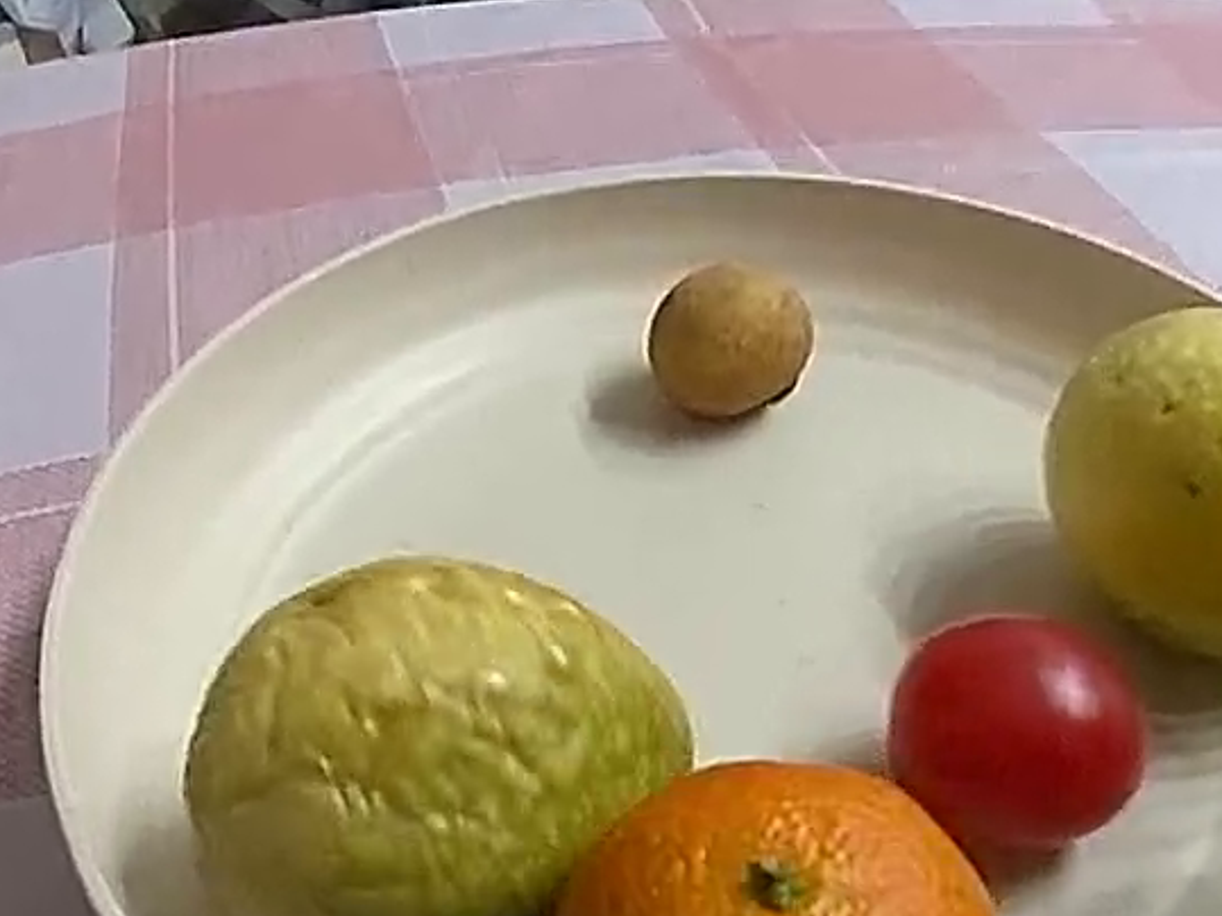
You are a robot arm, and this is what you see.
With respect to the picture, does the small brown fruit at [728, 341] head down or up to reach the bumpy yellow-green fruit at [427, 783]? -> Down.
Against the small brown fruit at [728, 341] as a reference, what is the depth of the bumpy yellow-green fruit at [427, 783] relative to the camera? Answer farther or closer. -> Closer.
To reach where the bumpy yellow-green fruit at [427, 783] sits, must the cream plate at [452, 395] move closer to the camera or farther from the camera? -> Closer.
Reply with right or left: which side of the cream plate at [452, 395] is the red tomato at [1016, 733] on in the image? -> Right.
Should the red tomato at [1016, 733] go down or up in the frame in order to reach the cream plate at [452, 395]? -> Up.
